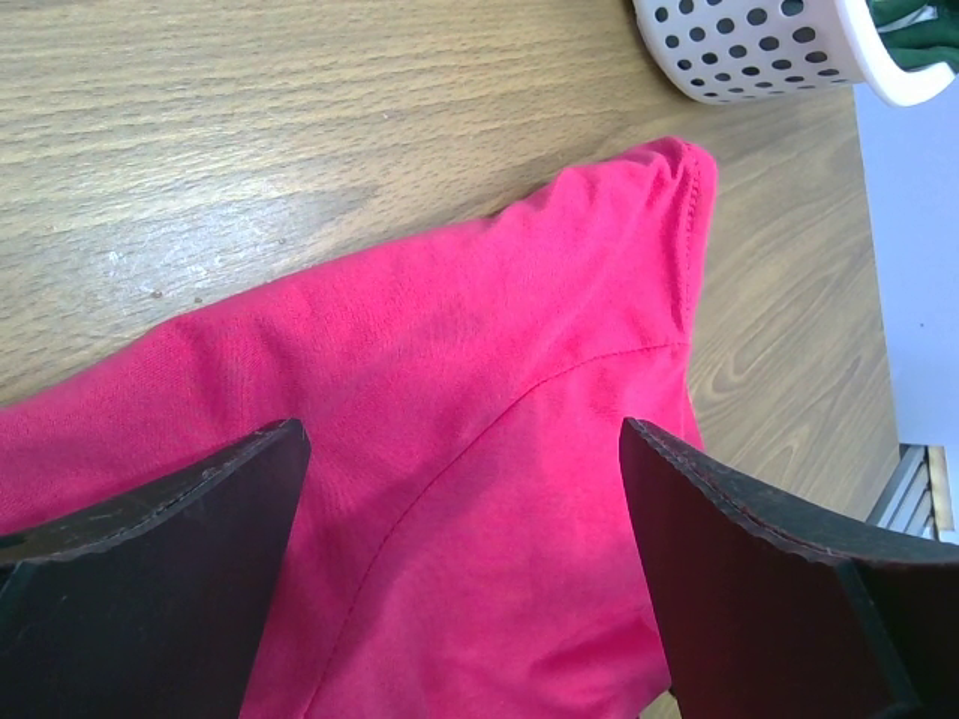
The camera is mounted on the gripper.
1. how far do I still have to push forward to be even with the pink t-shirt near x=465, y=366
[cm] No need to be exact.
Approx. 3 centimeters.
